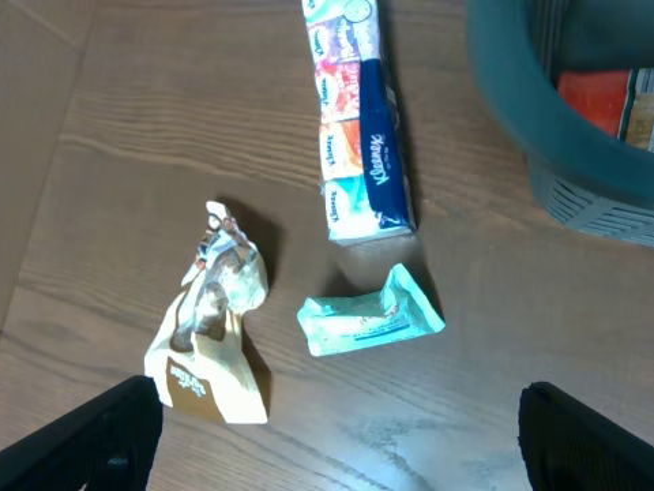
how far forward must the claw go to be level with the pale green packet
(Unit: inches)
9.2 in
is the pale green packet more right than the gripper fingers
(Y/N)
Y
